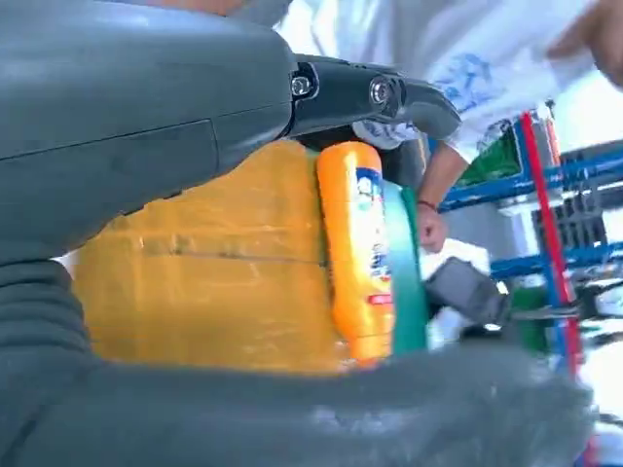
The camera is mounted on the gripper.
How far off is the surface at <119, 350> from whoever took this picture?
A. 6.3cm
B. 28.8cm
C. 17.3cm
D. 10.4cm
B
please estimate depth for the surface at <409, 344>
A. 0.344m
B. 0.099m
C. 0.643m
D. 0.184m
C
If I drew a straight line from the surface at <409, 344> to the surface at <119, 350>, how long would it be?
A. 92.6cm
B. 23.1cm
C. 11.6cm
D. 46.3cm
D
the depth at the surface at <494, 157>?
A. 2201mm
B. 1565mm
A
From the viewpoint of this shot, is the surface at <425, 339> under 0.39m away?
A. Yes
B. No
B
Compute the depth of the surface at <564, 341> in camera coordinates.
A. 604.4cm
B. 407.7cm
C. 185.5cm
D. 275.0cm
C
